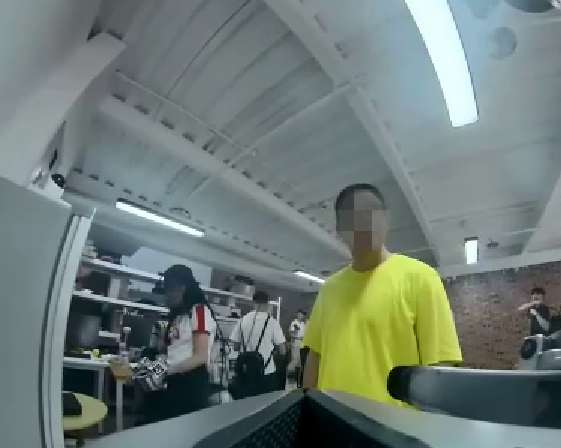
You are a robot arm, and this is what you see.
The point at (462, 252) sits 3.55m from the camera.
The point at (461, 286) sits 3.51m from the camera.
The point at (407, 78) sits 1.41m from the camera.
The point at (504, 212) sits 2.40m from the camera.
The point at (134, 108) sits 1.86m from the camera.
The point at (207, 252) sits 4.18m from the camera.
